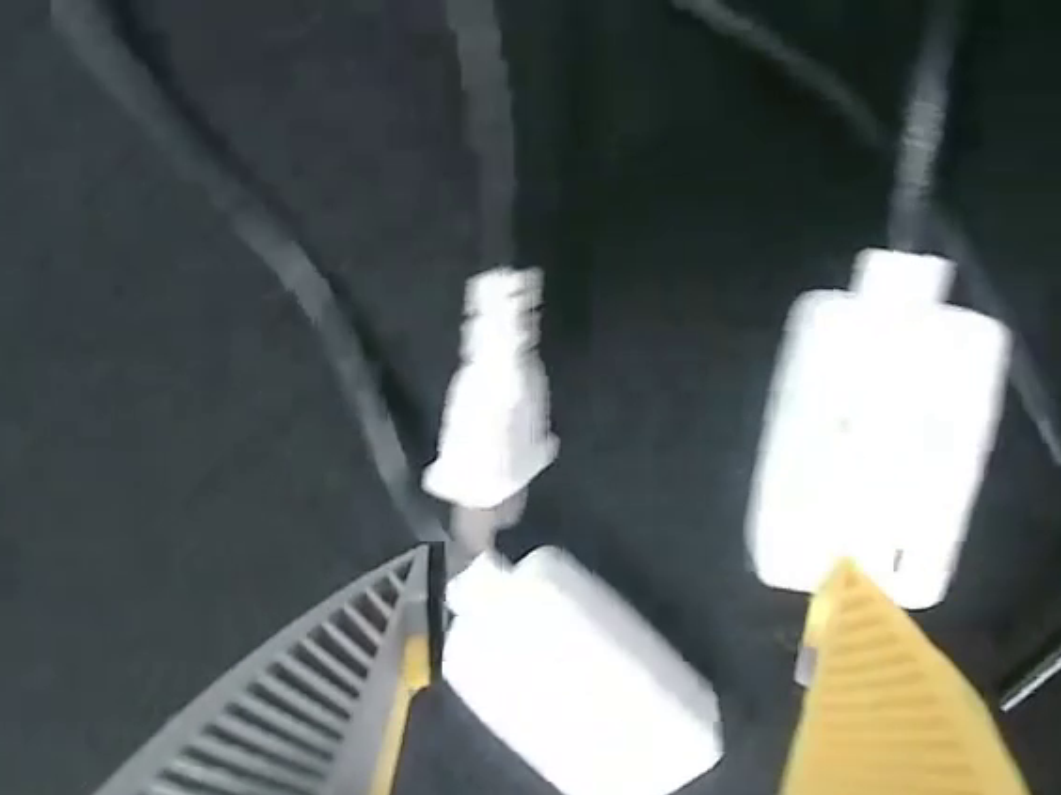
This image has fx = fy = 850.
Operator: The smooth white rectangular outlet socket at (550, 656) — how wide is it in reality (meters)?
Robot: ~0.03 meters
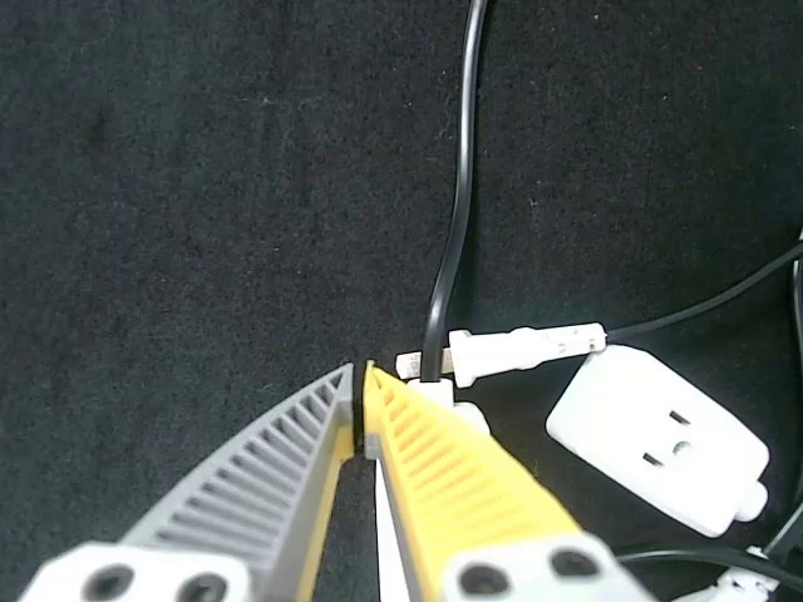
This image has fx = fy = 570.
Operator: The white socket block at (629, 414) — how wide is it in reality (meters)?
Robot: ~0.03 meters
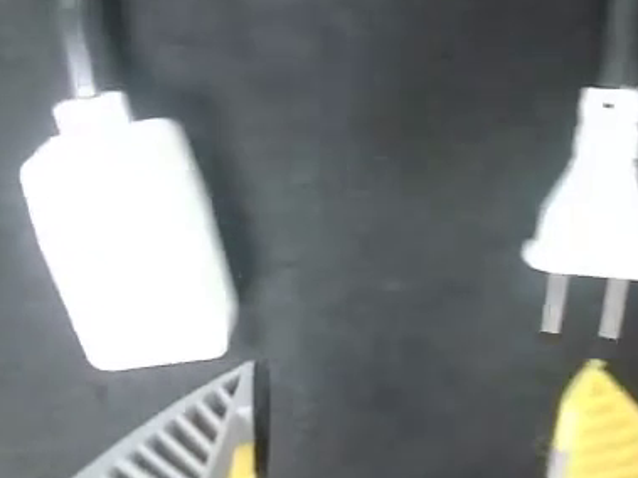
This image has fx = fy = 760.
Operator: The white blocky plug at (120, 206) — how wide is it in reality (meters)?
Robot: ~0.03 meters
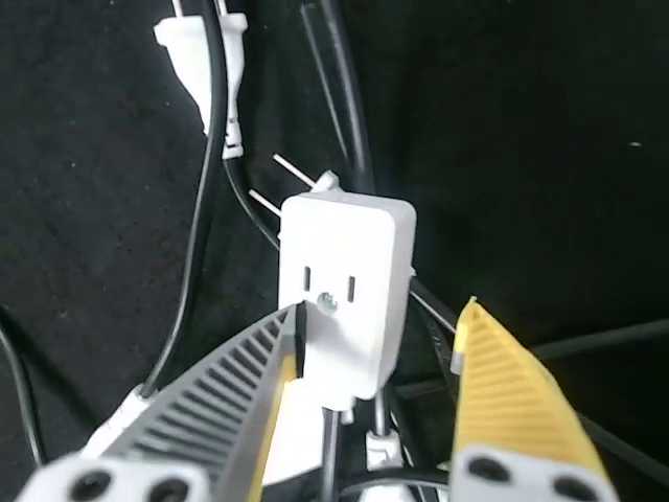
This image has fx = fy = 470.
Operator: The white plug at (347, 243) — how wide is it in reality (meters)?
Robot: ~0.03 meters
